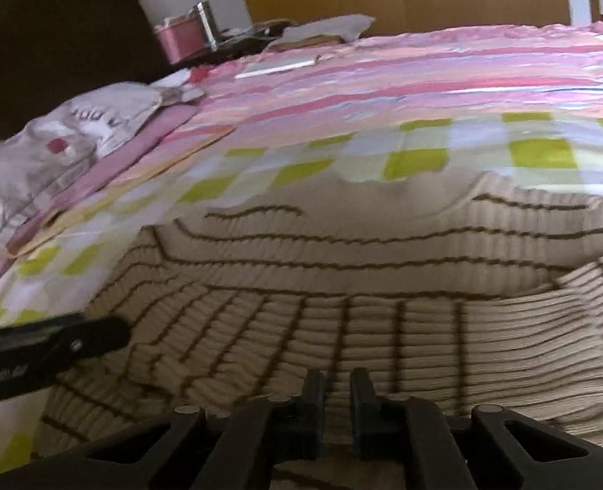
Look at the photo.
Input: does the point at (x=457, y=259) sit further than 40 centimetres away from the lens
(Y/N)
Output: N
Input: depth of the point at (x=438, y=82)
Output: The point at (x=438, y=82) appears at a camera distance of 57.7 centimetres.
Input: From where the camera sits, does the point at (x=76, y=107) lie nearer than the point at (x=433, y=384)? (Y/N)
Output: N
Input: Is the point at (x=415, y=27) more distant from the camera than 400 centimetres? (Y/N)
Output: N
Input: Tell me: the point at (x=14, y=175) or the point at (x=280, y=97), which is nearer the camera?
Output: Of the point at (x=14, y=175) and the point at (x=280, y=97), the camera is closer to the point at (x=14, y=175).
